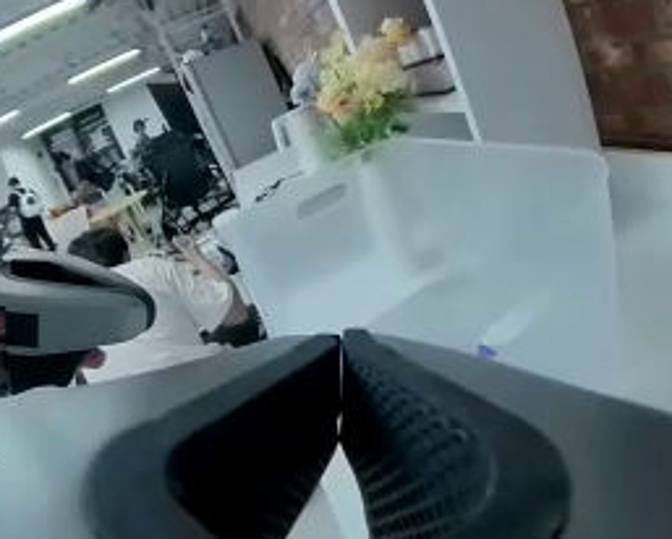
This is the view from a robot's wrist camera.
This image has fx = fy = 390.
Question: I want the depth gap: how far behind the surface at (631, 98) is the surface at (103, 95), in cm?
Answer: 303 centimeters

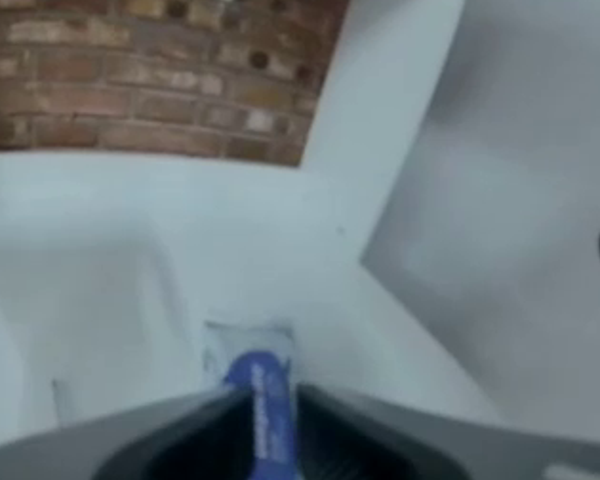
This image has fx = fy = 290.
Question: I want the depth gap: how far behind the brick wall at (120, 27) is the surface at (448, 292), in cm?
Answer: 31 centimeters

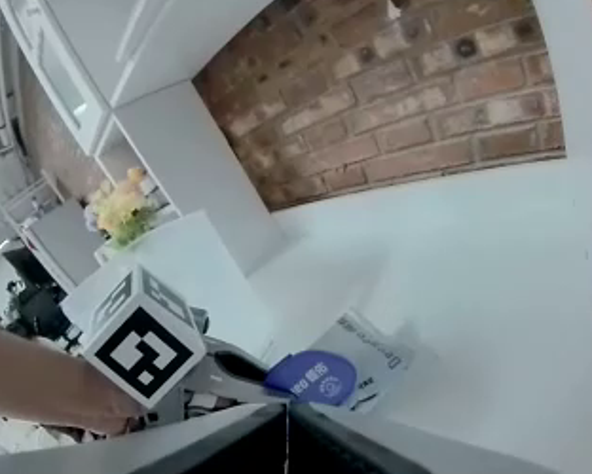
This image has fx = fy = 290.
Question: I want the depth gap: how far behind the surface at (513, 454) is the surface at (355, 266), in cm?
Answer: 37 centimeters

